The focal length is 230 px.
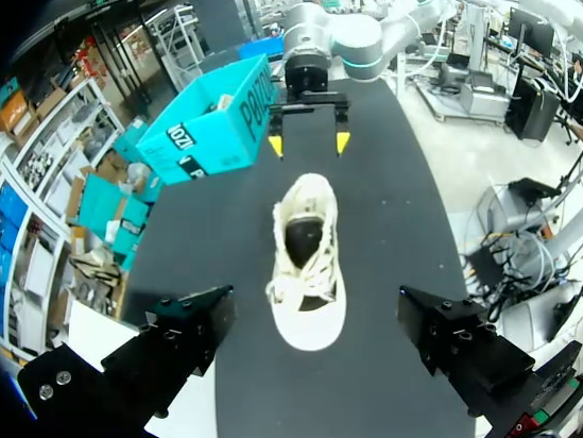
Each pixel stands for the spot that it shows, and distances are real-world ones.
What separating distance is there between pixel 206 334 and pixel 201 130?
438 millimetres

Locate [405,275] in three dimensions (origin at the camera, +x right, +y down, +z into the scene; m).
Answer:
(0.160, 0.083, 0.285)

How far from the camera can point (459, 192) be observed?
1.056 m

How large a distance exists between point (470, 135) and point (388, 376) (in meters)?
1.863

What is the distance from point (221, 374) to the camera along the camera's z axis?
27.5 cm

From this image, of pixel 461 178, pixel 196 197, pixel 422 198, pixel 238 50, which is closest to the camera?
pixel 422 198

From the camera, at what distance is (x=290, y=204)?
13.22 inches

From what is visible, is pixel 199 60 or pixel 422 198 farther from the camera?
pixel 199 60

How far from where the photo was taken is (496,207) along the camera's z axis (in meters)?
0.684

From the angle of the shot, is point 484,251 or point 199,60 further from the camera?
point 199,60

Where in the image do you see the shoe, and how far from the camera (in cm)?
(308, 259), 27.2 cm

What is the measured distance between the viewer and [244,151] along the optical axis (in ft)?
1.529

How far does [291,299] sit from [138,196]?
189.6 cm

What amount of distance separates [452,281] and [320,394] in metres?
0.246

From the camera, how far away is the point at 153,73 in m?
2.551

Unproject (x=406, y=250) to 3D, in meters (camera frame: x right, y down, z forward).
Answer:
(0.171, 0.049, 0.304)

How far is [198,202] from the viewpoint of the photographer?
0.490 m

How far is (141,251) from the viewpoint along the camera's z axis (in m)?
0.466
